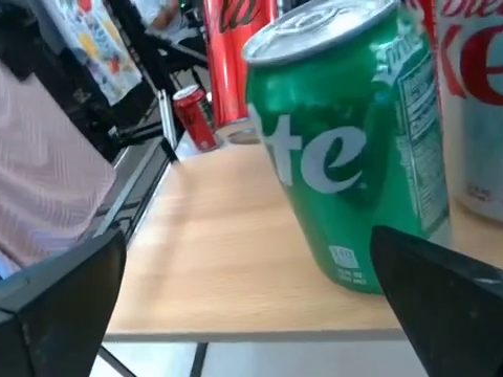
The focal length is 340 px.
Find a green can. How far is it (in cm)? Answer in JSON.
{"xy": [342, 101], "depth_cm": 10.7}
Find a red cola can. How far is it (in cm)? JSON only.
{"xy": [235, 17], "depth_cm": 21.6}
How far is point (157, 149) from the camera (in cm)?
35.3
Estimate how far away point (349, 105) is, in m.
0.11
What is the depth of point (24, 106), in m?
2.34
